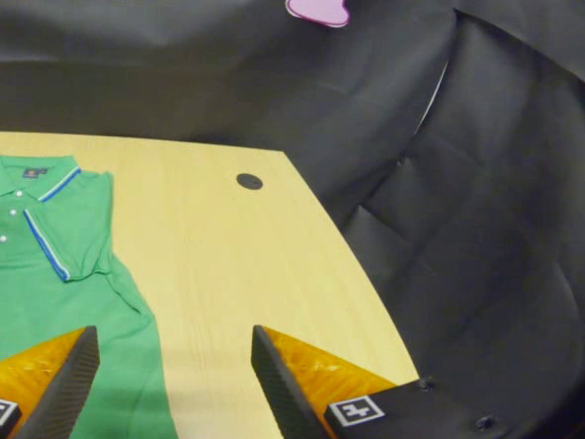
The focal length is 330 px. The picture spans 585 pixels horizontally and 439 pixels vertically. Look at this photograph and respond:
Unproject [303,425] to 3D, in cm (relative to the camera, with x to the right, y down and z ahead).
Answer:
(1.2, 7.3, 8.1)

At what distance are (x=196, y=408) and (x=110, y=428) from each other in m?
0.087

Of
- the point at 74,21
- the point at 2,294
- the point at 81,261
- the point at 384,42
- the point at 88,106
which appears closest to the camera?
the point at 2,294

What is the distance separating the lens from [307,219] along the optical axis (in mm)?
592

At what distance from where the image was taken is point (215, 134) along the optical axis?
67.8 centimetres

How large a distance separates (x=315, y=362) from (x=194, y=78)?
607mm

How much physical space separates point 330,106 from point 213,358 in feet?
2.113

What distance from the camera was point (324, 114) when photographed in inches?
28.63

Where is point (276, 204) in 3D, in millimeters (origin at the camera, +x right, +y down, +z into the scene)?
(-30, -32, 597)

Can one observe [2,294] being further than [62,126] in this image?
No

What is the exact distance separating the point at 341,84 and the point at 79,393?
2.475 ft

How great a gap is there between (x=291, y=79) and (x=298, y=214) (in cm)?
32.6

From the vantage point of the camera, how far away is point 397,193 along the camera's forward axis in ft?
2.967

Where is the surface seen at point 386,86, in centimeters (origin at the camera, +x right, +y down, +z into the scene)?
(26.4, -35.4, 70.9)

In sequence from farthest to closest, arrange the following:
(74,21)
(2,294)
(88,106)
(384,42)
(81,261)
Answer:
1. (384,42)
2. (88,106)
3. (74,21)
4. (81,261)
5. (2,294)

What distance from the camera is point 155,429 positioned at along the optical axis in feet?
0.710

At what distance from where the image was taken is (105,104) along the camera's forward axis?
1.676 ft

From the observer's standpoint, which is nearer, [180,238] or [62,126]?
[180,238]

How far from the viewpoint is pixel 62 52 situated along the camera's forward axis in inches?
15.29

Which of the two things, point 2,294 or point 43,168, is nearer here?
point 2,294

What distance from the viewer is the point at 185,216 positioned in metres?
0.474

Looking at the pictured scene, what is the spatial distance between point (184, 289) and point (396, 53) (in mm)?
736

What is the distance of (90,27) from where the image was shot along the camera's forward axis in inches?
14.96
